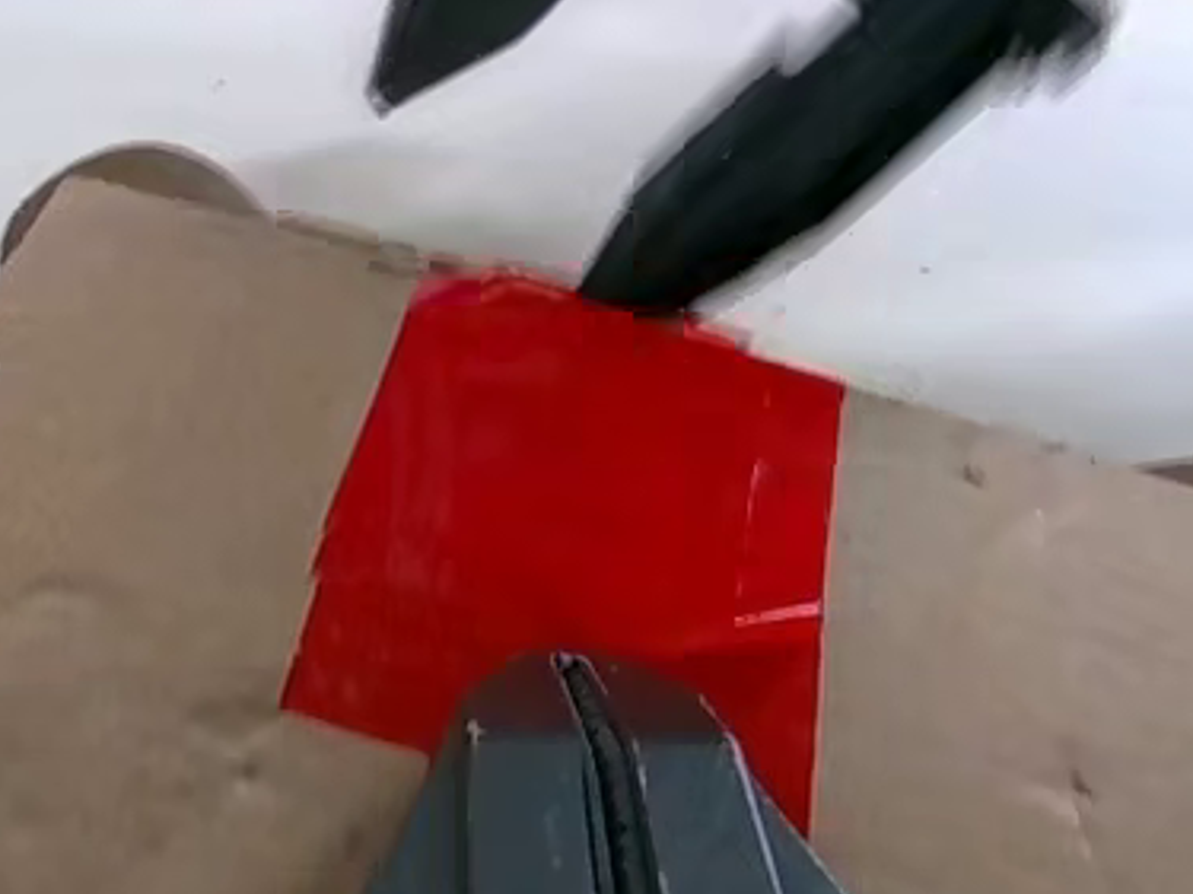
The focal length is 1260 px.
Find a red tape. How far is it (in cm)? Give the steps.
Pixel: (577, 494)
Endpoints: (337, 486), (826, 586)
Size in the image = √((826 - 337)² + (586 - 486)²) = 499 px
True size ≈ 4.5 cm
Distance from the camera = focal length × true size / size in the image = 1260 × 4.5 / 499 = 11.4 cm
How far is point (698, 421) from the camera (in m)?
0.12
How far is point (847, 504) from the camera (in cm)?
11.9
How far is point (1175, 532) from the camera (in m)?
0.12
